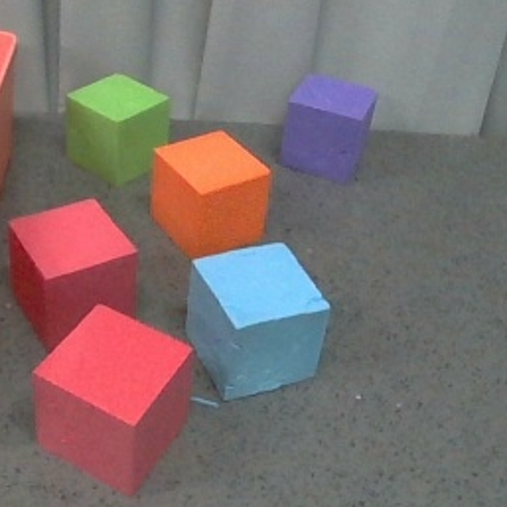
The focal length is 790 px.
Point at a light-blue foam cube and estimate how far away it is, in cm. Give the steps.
Location: (259, 312)
Edges: (240, 250), (275, 388)
Apparent size = √((275 - 240)² + (388 - 250)²) = 142 px
Physical size ≈ 8.2 cm
Depth = focal length · physical size / apparent size = 790 · 8.2 / 142 = 45.6 cm
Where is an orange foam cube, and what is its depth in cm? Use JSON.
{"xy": [210, 188], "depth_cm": 53.0}
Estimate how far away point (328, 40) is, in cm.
70.0
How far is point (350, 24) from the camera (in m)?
0.688
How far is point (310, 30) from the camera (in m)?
0.679
